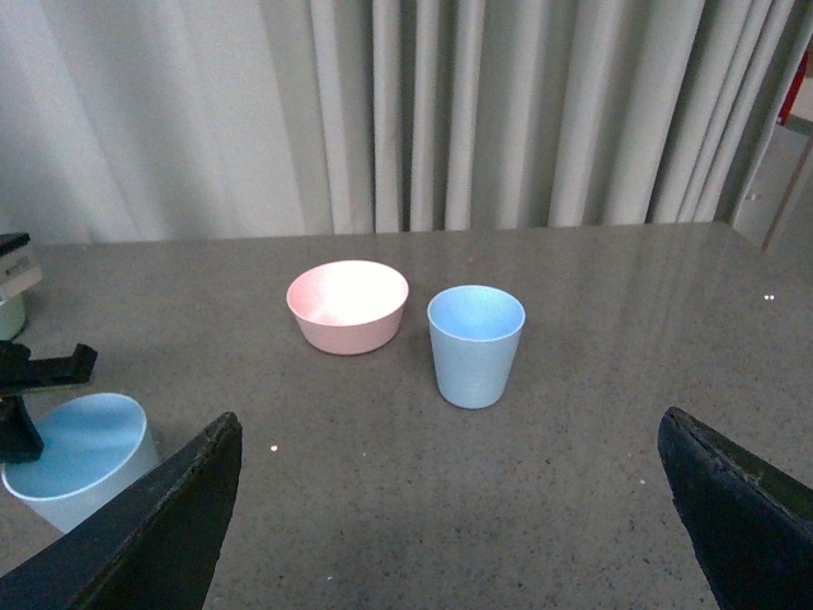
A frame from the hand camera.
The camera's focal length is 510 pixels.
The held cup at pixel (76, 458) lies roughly thirty-three centimetres from the fingertips.
